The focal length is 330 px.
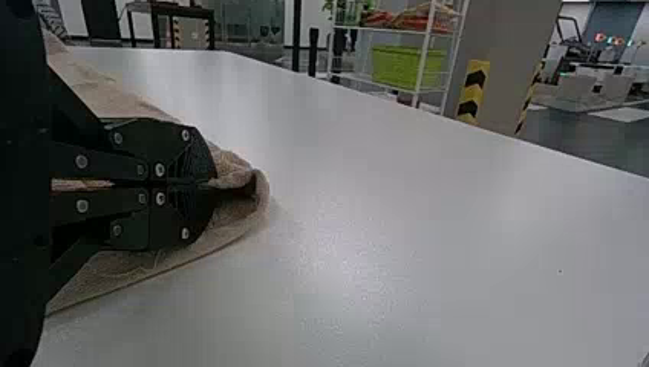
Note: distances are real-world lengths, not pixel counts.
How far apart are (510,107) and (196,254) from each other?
276.8 cm

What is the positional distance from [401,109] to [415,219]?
0.33 metres

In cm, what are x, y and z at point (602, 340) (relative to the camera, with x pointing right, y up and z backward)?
(11.2, -6.5, -13.5)

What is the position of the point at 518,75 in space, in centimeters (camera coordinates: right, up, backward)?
(134.4, 76.0, -235.0)

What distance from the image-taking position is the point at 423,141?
1.198ft

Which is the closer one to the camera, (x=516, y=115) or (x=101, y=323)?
(x=101, y=323)

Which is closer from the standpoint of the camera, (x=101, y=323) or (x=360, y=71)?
(x=101, y=323)

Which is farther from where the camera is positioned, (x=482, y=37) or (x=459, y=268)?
(x=482, y=37)

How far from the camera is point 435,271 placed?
0.548 feet

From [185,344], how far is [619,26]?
34.005 feet

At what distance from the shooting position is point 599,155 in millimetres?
3354

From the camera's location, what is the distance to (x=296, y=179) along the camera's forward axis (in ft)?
0.82

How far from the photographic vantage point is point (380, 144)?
13.47 inches

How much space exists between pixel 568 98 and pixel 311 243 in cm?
738.7

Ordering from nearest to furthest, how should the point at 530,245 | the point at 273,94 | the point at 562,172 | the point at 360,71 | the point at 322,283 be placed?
the point at 322,283 < the point at 530,245 < the point at 562,172 < the point at 273,94 < the point at 360,71

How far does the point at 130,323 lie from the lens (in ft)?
0.41

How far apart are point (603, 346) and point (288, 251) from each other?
14.0cm

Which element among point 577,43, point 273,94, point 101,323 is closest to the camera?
point 101,323

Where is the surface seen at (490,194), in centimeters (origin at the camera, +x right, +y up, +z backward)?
(12.4, -1.0, -25.5)

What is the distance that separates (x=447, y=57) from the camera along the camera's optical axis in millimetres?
1677

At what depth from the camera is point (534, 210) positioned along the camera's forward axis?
0.775 feet

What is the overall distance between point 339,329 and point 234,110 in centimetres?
34.7

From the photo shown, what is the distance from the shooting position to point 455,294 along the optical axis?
153 mm
